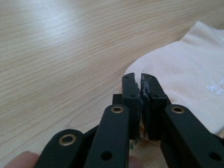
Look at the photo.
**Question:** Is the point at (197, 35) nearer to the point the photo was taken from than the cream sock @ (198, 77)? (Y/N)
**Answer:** N

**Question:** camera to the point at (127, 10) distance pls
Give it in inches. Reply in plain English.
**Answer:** The camera sees the point at (127, 10) at a depth of 7.9 in.

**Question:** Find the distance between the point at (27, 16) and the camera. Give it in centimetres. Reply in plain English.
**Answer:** The point at (27, 16) appears at a camera distance of 17.5 cm.

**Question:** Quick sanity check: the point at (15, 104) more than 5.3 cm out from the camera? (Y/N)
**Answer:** Y

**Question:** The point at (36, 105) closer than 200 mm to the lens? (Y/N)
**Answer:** Y

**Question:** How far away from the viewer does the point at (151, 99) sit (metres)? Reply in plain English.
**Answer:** The estimated depth of the point at (151, 99) from the camera is 0.076 m.

